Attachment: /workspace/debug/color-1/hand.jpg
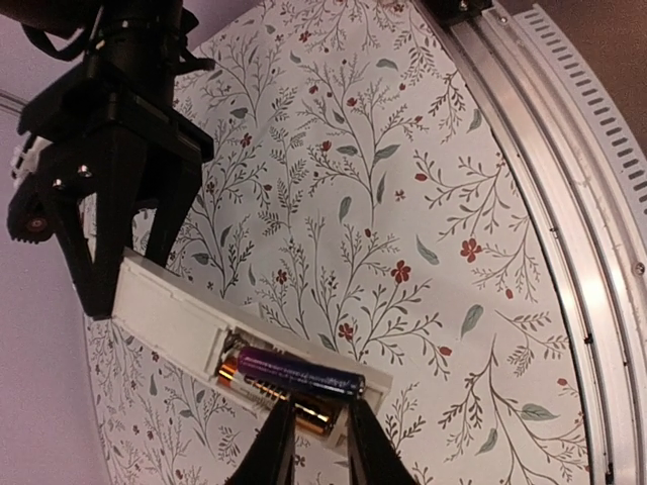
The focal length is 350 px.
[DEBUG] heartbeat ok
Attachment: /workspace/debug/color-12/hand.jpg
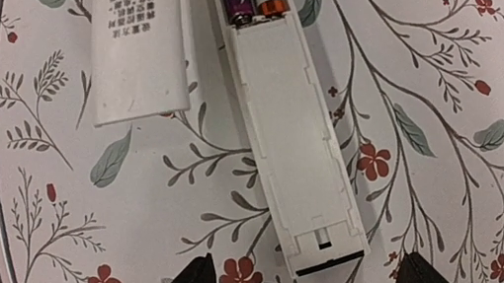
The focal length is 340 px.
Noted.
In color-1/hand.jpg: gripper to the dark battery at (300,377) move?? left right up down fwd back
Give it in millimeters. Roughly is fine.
left 7; up 2; forward 14
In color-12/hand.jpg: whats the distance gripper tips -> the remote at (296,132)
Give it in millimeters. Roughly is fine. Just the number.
46
